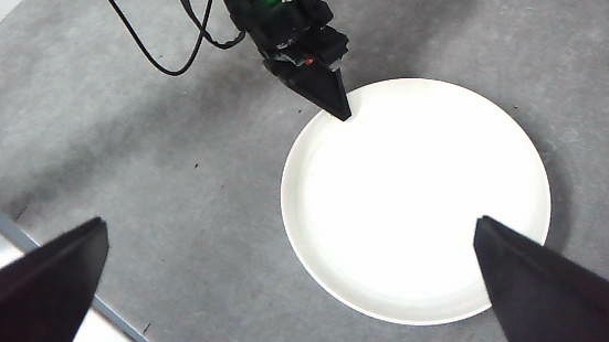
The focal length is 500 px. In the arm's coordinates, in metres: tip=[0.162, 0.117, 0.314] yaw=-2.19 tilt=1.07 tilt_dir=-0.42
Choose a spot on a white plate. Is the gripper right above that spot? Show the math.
White plate: pixel (415, 198)
Going straight down, the gripper lands: below the picture
Gap right in the picture ≈ 0.013 m
Gap up in the picture ≈ 0.152 m
Picture right, in the arm's axes = (cos(yaw), sin(yaw)) = (cos(-2.19), sin(-2.19)) = (-0.580, -0.814)
Picture up, in the arm's axes = (-sin(yaw), cos(yaw)) = (0.814, -0.580)
Move = gap right × picture right + gap up × picture up = 0.013 × (-0.580, -0.814) + 0.152 × (0.814, -0.580) = (0.116, -0.099) m
Target = tip + move = (0.162, 0.117) + (0.116, -0.099) = (0.278, 0.018) m
Distance to move = √(0.116² + (-0.099)²) = 0.153 m
Lined up (within 0.02 m)? 0.153 ≥ 0.02, so no
